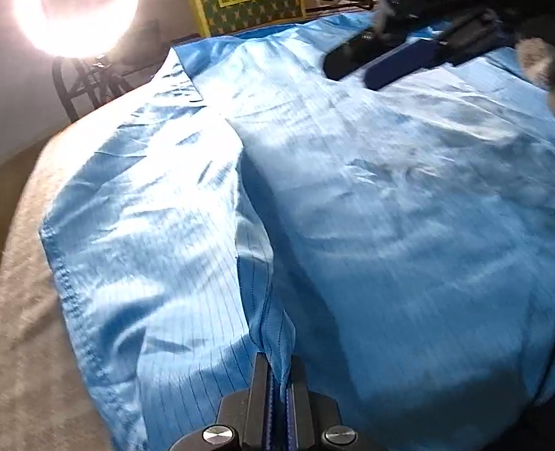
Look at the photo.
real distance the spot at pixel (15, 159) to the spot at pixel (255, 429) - 198.5 centimeters
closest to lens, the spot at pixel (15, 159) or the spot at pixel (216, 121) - the spot at pixel (216, 121)
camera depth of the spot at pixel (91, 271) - 28.0 centimeters
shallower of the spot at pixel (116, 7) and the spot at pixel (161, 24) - the spot at pixel (116, 7)
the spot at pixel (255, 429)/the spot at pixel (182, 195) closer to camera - the spot at pixel (255, 429)
